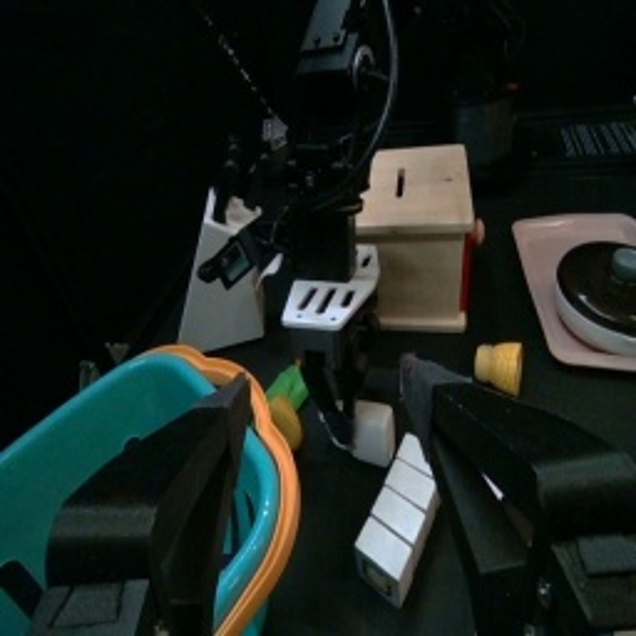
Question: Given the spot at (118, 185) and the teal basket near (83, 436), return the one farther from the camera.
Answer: the spot at (118, 185)

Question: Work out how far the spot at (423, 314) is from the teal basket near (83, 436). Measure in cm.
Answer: 35.4 centimetres

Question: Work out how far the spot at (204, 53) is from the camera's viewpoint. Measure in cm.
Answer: 68.3 centimetres

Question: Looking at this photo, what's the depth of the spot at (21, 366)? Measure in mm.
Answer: 380 millimetres

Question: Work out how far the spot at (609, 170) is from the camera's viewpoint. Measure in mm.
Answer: 602 millimetres

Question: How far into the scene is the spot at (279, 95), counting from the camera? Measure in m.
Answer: 0.915 metres

